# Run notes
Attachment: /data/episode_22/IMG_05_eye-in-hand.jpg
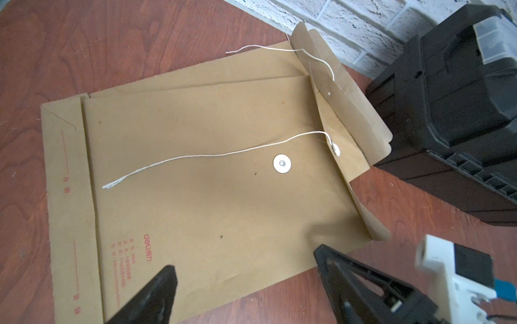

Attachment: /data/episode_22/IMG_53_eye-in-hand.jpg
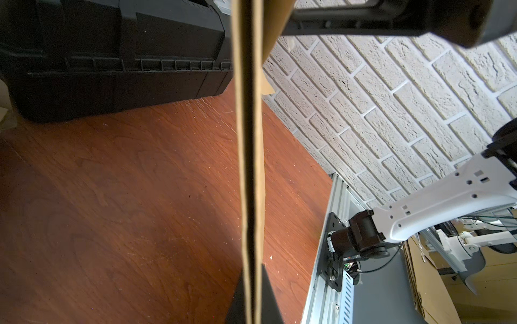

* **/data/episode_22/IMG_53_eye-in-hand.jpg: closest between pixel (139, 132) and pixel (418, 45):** pixel (139, 132)
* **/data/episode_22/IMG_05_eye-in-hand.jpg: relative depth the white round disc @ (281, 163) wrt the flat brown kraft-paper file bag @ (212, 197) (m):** 0.03
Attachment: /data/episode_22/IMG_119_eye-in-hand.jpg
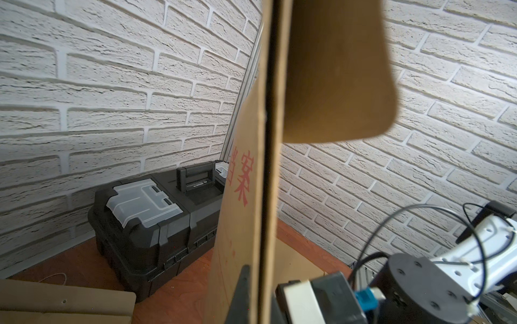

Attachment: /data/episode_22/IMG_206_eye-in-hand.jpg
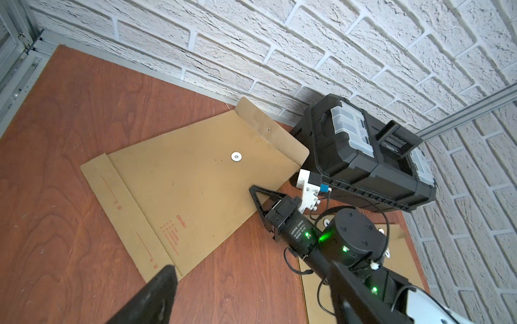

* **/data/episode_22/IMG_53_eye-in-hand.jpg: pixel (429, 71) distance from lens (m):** 0.47
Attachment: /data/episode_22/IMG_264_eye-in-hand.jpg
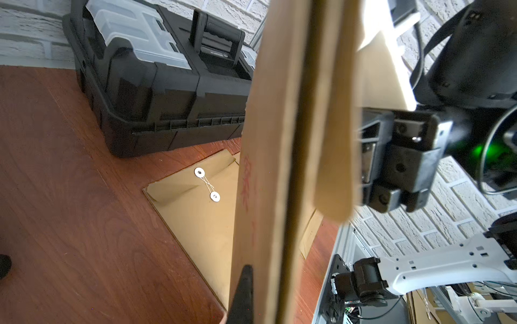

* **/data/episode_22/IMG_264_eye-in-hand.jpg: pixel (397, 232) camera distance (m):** 0.67
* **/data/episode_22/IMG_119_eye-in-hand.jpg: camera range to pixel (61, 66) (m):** 0.31
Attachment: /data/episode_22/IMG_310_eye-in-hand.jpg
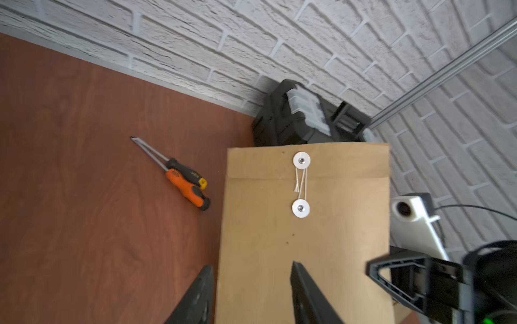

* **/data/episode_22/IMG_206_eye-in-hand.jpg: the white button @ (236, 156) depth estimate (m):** 0.45
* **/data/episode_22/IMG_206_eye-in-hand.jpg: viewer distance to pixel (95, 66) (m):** 0.38
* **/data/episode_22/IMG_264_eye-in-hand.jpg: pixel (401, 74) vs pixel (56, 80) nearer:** pixel (401, 74)
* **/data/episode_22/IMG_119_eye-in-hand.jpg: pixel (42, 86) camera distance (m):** 0.30
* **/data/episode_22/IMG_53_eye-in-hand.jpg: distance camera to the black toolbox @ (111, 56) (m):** 0.23
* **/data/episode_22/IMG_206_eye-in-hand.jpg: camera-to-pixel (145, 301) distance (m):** 0.07
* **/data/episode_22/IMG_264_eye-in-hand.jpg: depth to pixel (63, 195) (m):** 0.26
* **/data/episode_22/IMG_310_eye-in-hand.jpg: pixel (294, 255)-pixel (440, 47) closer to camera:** pixel (294, 255)
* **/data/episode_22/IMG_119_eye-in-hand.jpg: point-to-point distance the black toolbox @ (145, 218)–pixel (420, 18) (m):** 0.86
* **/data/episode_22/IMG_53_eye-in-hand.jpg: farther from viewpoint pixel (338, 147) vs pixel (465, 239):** pixel (465, 239)
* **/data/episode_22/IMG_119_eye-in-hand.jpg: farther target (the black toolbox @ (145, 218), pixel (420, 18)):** pixel (420, 18)
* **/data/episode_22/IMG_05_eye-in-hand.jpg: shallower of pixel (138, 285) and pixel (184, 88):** pixel (138, 285)
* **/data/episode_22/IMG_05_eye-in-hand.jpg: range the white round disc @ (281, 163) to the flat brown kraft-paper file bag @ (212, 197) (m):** 0.10
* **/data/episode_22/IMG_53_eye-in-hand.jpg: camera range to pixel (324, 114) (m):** 0.64
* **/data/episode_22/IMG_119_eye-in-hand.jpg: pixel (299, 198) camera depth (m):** 0.81
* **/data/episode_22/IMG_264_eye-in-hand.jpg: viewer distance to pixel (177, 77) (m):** 0.26
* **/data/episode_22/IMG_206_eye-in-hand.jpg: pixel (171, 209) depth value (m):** 0.34
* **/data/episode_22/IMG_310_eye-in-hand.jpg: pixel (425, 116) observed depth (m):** 0.68
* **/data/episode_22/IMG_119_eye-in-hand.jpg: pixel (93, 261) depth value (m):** 0.42
